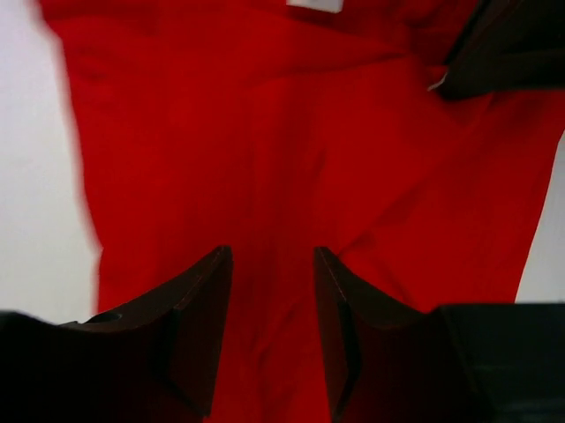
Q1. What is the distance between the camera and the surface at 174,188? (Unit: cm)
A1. 16.7

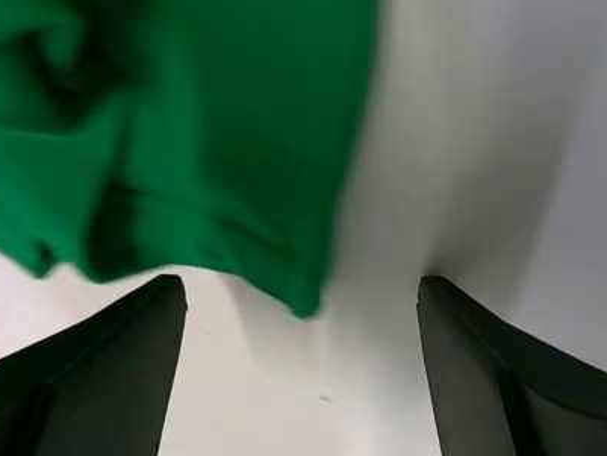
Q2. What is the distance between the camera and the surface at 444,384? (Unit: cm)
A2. 12.0

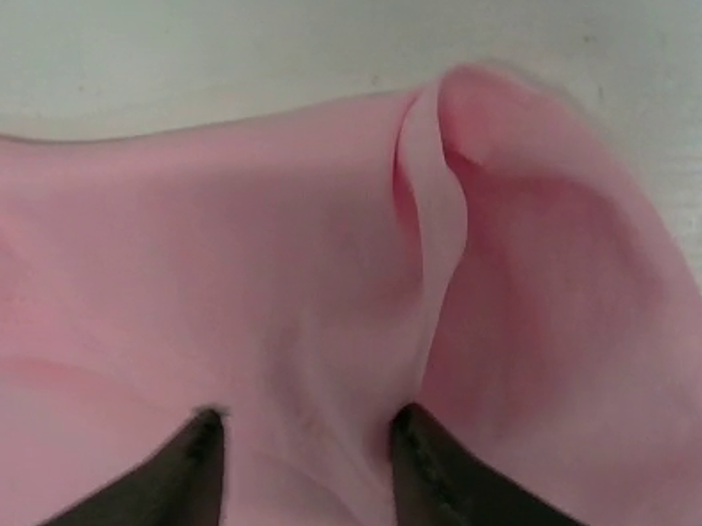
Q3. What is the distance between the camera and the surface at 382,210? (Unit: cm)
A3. 15.1

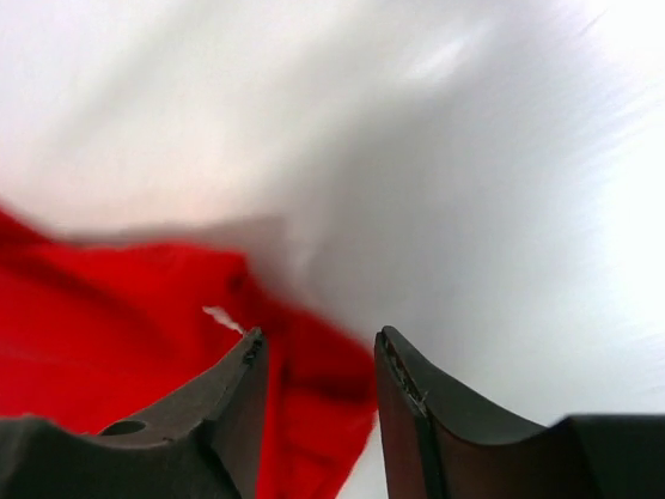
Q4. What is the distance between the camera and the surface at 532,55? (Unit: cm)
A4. 13.4

